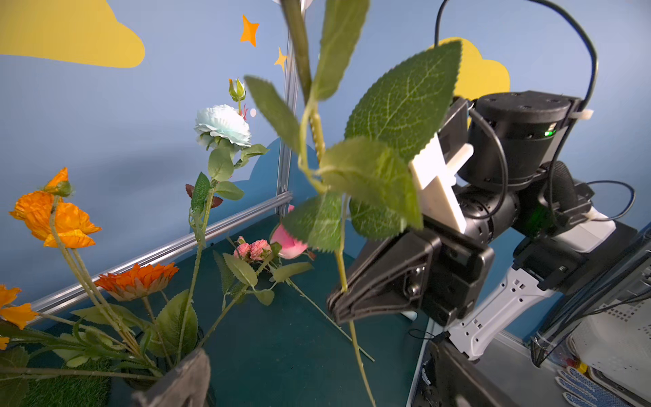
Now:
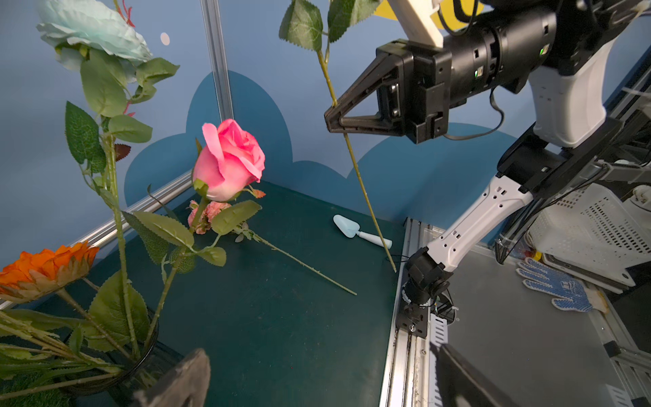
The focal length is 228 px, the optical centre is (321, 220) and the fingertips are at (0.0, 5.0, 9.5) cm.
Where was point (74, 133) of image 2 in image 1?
[197, 190]
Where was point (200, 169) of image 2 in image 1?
[280, 236]
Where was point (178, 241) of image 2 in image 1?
[245, 280]
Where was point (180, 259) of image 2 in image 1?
[241, 294]
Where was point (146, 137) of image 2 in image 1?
[238, 197]
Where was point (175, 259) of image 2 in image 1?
[235, 292]
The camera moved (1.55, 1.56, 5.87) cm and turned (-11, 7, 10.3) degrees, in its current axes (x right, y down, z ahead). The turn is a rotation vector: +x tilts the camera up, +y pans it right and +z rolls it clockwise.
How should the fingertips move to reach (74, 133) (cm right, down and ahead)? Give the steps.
Same point in image 1: (197, 190)
Lens distortion: small
Without the rotation = (197, 190) rotated by (11, -7, -10.3) degrees = (144, 168)
Parallax in x = 144 - 74 = 70 px
Pixels from centre = 144 - 321 = -177 px
Depth = (focal length · move right - pixels from centre · move ahead) / parallax = (228 · 1.55 - (-177) · 5.87) / 70 = (353.4 - (-1038.99)) / 70 = 1392.39 / 70 = 19.9 cm
Right of the camera ≈ -21.5 cm
Down from the camera ≈ -7.2 cm
From the fingertips = (right, down, depth) - fingertips = (-21.5, -7.2, 19.9) - (0.0, 5.0, 9.5) = (-21.5, -12.2, 10.4) cm
Between the fingers? no
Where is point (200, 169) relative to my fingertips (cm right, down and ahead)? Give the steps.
Same point in image 1: (280, 236)
Lens distortion: small
Without the rotation = (280, 236) rotated by (11, -7, -10.3) degrees = (250, 202)
Parallax in x = 250 - 200 = 50 px
Pixels from centre = 250 - 321 = -71 px
Depth = (focal length · move right - pixels from centre · move ahead) / parallax = (228 · 1.55 - (-71) · 5.87) / 50 = (353.4 - (-416.77)) / 50 = 770.17 / 50 = 15.4 cm
Right of the camera = (x - centre x) · depth / focal length = (200 - 321) · 15.4 / 228 = -8.2 cm
Down from the camera = (y - centre y) · depth / focal length = (169 - 220) · 15.4 / 228 = -3.4 cm
From the fingertips = (right, down, depth) - fingertips = (-8.2, -3.4, 15.4) - (0.0, 5.0, 9.5) = (-8.2, -8.4, 5.9) cm
Between the fingers? no
